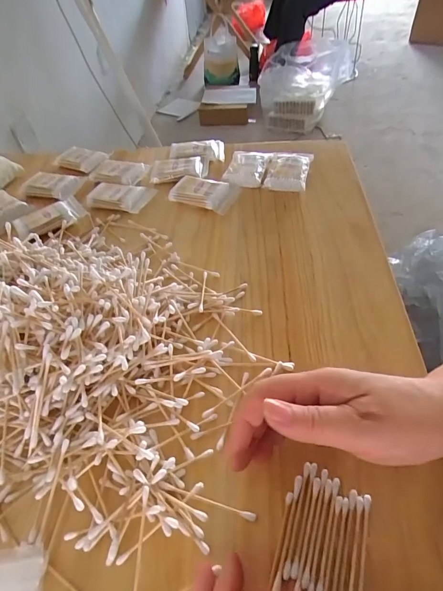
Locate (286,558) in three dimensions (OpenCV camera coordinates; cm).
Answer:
(4.2, 17.0, 22.9)

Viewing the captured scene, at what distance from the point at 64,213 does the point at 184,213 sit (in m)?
0.16

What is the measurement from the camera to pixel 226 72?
1851mm

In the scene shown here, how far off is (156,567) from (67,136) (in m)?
1.32

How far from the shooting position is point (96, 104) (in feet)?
3.58

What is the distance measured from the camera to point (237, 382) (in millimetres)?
320

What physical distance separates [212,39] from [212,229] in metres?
1.71

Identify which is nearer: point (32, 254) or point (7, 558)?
point (7, 558)

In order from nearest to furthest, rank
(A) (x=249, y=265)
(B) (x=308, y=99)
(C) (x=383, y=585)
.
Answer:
(C) (x=383, y=585) < (A) (x=249, y=265) < (B) (x=308, y=99)

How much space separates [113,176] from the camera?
21.40 inches

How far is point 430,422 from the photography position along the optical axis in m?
0.20

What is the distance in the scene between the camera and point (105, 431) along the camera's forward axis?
276 millimetres

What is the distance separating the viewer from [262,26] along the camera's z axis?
2191mm

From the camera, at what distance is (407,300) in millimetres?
784

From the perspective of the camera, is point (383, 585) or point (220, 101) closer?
point (383, 585)

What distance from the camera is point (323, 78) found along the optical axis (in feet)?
5.70

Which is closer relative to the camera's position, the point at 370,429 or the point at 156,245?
the point at 370,429

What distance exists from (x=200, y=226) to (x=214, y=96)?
146.2 centimetres

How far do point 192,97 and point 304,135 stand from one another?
81.7cm

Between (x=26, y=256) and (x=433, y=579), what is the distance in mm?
413

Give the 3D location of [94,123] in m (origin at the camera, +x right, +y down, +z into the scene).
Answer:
(-0.415, -0.563, 1.161)

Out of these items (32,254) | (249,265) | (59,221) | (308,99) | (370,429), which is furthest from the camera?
(308,99)

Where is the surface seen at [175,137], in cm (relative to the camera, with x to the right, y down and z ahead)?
(-21.1, -72.2, 162.4)
